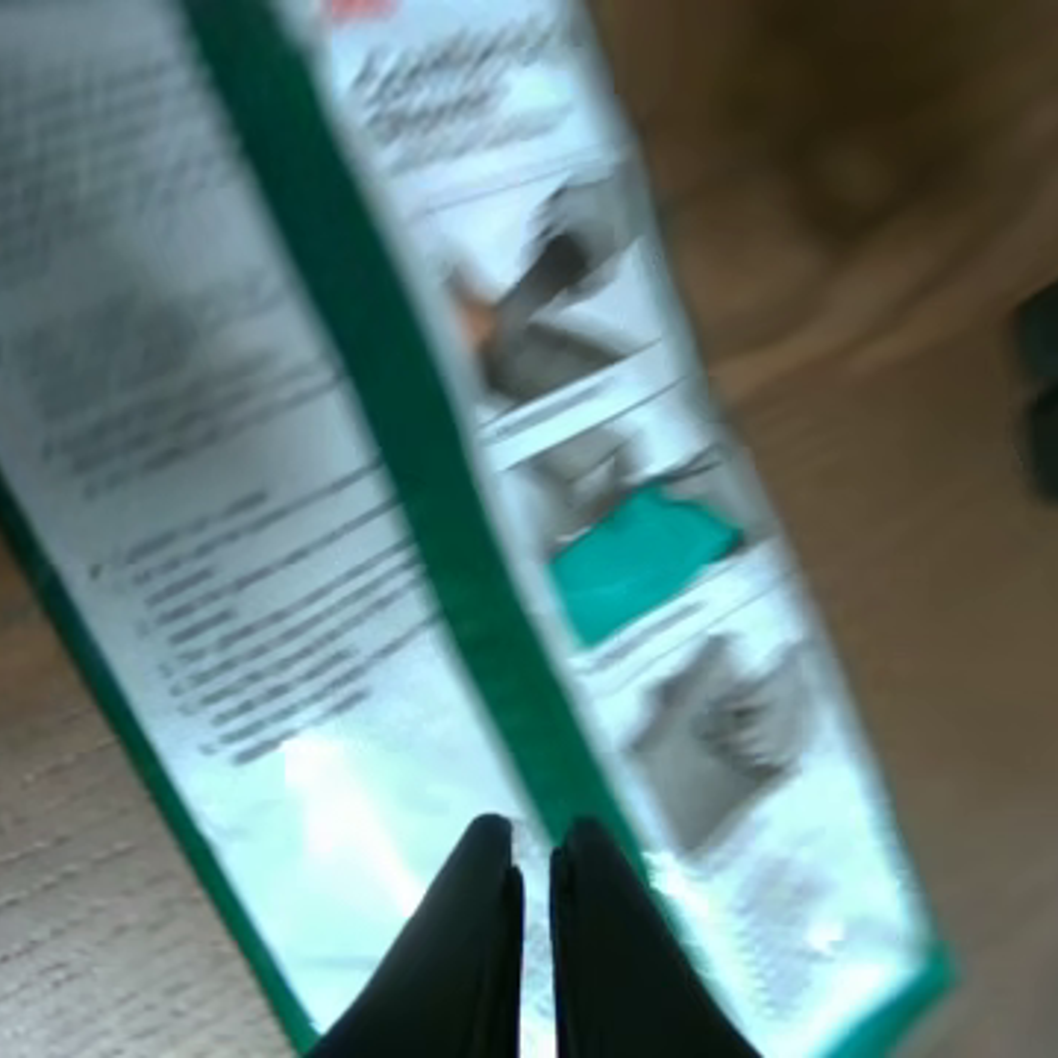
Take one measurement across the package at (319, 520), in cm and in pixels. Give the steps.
Actual span ~ 12.9 cm
Edges: (56, 622), (700, 373)
Span in pixels = sqrt((700 - 56)**2 + (622 - 373)**2) = 690 px
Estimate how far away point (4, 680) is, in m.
0.143
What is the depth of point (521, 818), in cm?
17.1
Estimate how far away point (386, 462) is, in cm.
15.9
